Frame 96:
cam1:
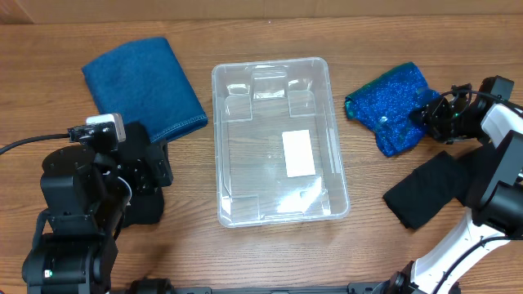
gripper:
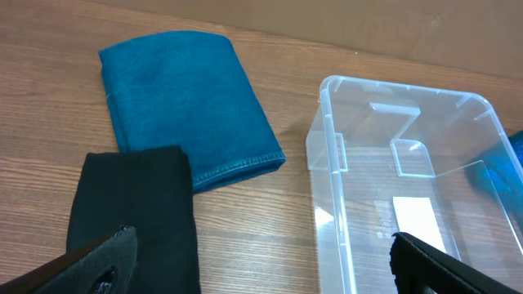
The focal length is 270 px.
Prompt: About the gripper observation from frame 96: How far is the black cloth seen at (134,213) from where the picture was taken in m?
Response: ~0.313 meters

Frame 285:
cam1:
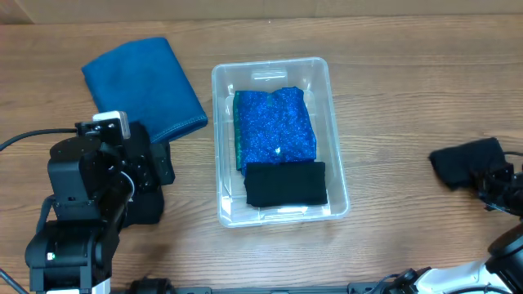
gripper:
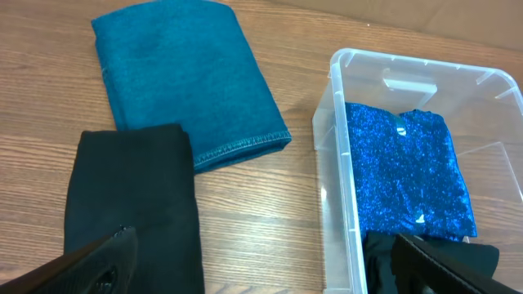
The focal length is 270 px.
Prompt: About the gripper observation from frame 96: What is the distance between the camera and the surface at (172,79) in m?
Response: ~0.427 meters

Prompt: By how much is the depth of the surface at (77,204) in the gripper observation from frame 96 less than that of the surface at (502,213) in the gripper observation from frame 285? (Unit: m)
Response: 0.130 meters

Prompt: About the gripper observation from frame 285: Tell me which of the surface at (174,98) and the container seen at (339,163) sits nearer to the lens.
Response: the container seen at (339,163)

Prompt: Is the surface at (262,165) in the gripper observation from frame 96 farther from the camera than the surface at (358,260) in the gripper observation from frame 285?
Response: yep

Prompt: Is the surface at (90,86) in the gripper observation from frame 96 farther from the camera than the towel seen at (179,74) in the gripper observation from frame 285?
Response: yep

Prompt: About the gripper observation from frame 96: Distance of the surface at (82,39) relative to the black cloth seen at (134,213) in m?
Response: ~0.407 meters

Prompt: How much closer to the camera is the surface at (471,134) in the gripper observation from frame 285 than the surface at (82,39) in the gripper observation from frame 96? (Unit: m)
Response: 0.083 meters

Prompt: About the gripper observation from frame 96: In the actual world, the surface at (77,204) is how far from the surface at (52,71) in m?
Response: ~0.297 meters

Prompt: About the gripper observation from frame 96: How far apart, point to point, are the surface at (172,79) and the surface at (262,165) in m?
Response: ~0.202 meters

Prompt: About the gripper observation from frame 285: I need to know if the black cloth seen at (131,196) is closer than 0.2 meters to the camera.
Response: nope

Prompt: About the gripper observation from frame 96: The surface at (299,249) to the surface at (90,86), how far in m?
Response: ~0.448 meters

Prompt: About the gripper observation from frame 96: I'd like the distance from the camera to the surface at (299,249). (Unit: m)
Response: ~0.391 meters

